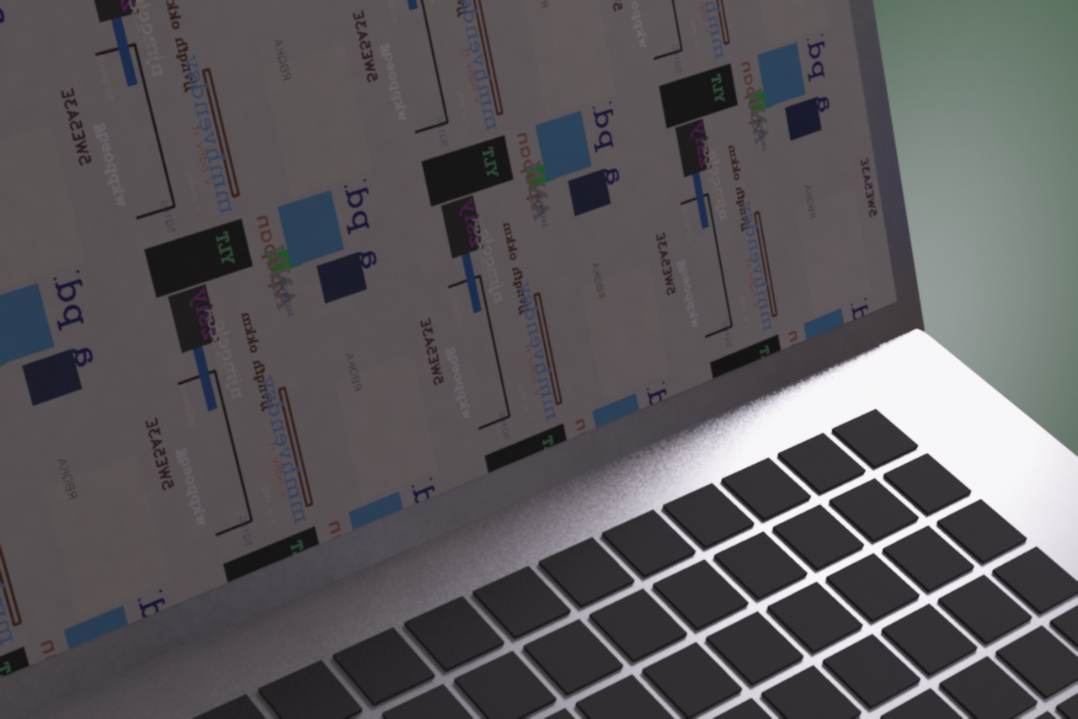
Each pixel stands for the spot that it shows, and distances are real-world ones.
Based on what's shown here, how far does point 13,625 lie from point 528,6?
0.183 m

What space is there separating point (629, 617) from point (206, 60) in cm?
15.6

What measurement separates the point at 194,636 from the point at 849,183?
0.214 meters

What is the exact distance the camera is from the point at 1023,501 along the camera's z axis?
55.1 cm

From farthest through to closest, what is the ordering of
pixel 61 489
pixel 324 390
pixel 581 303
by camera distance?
1. pixel 581 303
2. pixel 324 390
3. pixel 61 489

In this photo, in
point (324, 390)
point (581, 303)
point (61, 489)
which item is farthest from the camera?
point (581, 303)

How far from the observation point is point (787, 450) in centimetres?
55.1

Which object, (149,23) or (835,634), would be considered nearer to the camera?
(149,23)

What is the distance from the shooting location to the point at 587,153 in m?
0.526

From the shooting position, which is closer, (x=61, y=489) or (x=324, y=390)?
(x=61, y=489)

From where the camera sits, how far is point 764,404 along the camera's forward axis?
56.5cm

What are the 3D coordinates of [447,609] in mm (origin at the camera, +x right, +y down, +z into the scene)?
(-20, 56, 493)

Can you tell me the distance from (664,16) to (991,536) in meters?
0.150

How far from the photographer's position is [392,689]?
0.473 metres

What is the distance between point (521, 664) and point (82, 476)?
10.4cm

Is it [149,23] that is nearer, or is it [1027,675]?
[149,23]

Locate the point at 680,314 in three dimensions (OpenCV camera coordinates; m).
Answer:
(0.035, -0.011, 0.548)

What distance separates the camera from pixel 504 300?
1.691ft

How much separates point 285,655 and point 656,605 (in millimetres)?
86

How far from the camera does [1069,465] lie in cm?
56.4

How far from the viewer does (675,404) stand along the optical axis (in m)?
0.550

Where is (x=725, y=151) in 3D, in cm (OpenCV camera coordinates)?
(4.7, -5.2, 55.1)

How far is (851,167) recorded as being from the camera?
1.894 ft
